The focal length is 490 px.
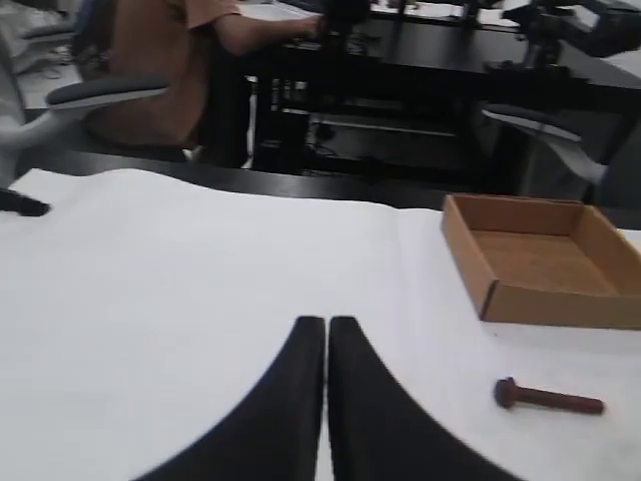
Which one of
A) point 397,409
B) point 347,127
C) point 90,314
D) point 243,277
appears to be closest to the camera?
point 397,409

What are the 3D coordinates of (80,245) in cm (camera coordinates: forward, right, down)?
(44.4, -21.5, 2.3)

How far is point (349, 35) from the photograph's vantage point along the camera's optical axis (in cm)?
127.8

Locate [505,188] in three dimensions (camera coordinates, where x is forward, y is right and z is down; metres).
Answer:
(2.201, 0.815, -0.133)

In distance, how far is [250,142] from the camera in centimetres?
170.4

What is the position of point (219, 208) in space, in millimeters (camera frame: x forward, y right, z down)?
(524, -108, -11)

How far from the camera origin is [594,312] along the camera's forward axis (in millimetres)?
404

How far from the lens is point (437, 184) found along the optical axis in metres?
2.342

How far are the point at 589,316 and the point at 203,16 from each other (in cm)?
110.7

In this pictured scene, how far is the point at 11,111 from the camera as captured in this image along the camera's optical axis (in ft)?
3.771

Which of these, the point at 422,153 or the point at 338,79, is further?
the point at 422,153

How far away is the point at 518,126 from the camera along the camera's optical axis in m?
1.238

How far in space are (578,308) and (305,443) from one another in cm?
39.5

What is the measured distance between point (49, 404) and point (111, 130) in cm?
122.2

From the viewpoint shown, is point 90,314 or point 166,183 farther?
point 166,183

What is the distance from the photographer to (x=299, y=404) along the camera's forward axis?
7.8 centimetres

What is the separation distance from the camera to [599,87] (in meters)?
1.258

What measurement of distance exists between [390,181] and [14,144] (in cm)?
162.2

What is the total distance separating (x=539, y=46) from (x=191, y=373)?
124.6cm

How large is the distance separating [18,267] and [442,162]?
7.373 feet

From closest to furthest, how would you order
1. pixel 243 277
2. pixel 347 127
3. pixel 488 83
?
1. pixel 243 277
2. pixel 488 83
3. pixel 347 127

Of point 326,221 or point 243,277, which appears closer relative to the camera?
point 243,277

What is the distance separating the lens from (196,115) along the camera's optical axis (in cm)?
140.6
